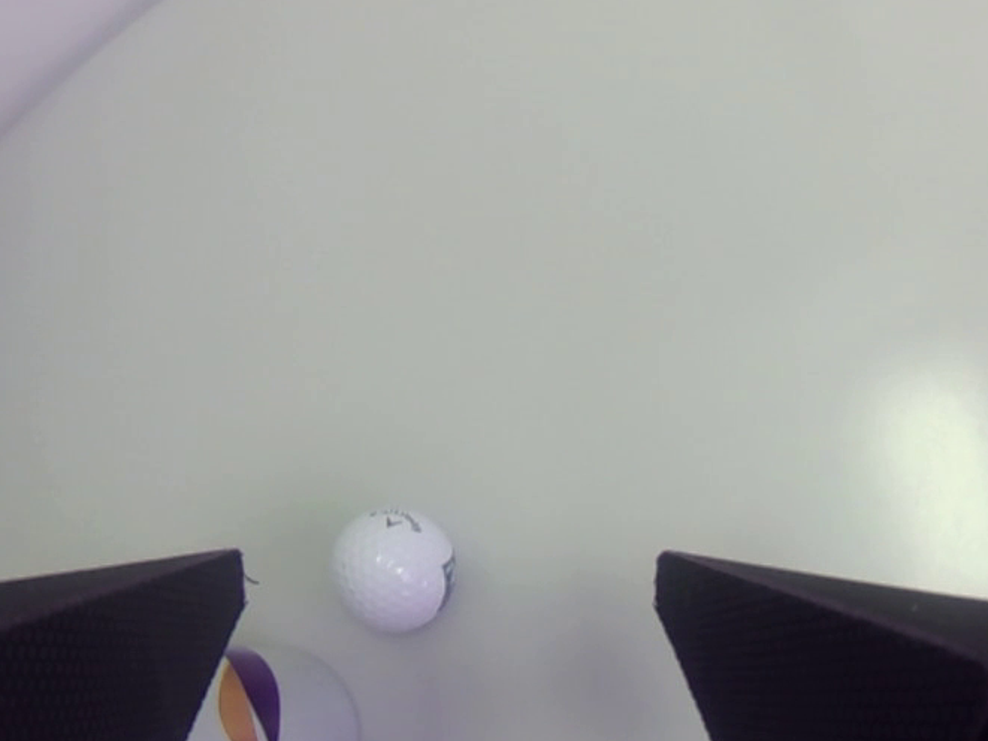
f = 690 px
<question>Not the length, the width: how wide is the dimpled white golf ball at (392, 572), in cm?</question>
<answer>About 4.1cm.</answer>
